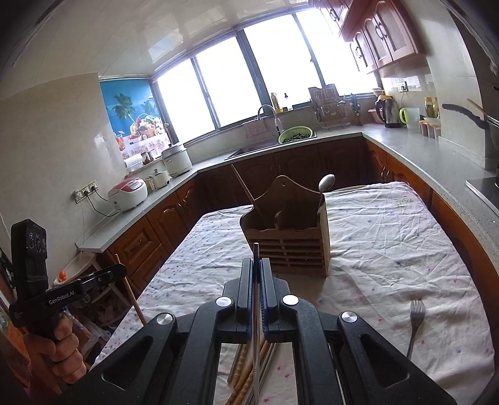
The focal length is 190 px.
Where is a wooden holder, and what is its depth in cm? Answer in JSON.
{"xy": [290, 230], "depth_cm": 31.2}
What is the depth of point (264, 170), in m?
1.509
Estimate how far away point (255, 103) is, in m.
1.913
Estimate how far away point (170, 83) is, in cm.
196.6
